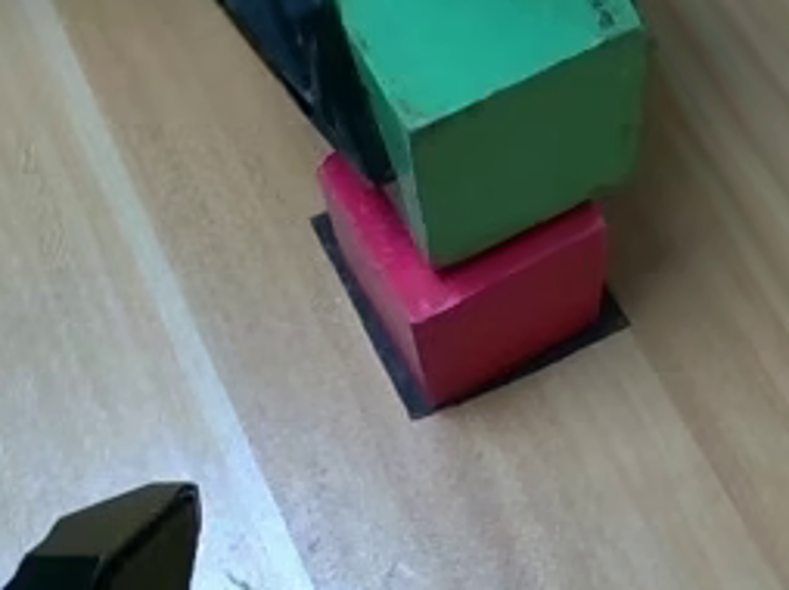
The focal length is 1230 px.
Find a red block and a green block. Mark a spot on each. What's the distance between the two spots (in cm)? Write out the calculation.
Red block: at (492, 315), depth ≈ 22.8 cm
Green block: at (498, 38), depth ≈ 18.5 cm
Difference across the image ≈ 3.6 cm
Depth difference = 22.8 - 18.5 = 4.3 cm
Straight-line distance = √(difference across the image² + depth difference²) = √(3.6² + 4.3²) = 5.6 cm
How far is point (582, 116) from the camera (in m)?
0.194
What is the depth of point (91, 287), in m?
0.269
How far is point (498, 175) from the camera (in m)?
0.198
